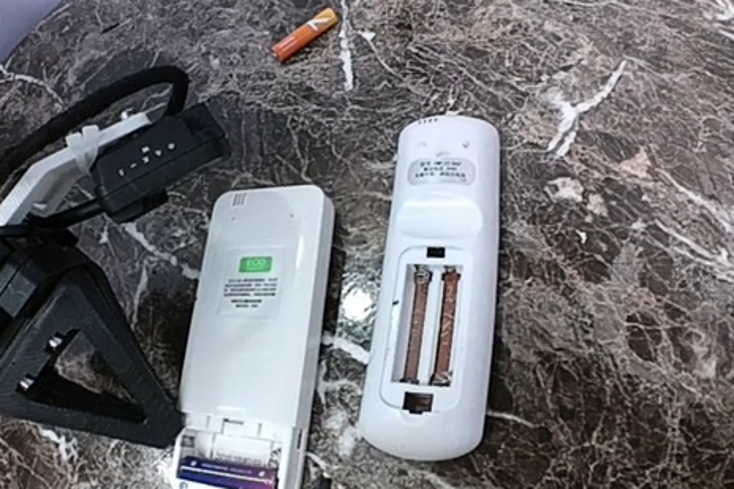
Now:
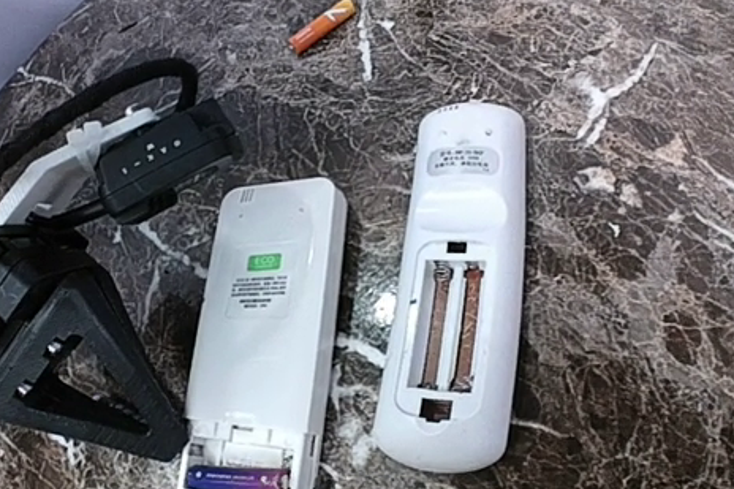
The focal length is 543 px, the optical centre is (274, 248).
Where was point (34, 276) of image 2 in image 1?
[40, 274]
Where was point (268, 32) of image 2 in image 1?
[250, 38]
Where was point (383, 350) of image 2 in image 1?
[366, 347]
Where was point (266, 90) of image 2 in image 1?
[250, 97]
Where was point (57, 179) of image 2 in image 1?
[55, 180]
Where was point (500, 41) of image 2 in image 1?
[477, 55]
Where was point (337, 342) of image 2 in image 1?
[323, 340]
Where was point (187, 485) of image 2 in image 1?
[179, 475]
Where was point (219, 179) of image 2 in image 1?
[204, 183]
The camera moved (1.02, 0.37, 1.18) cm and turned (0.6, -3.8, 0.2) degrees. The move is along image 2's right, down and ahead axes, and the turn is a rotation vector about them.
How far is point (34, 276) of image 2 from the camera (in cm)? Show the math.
Match in image 1: (40, 274)
Lens distortion: too large to triangulate
Depth by eye ≈ 15.7 cm
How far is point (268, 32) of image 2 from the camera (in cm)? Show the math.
Match in image 1: (250, 38)
Lens distortion: too large to triangulate
Depth by eye ≈ 31.5 cm
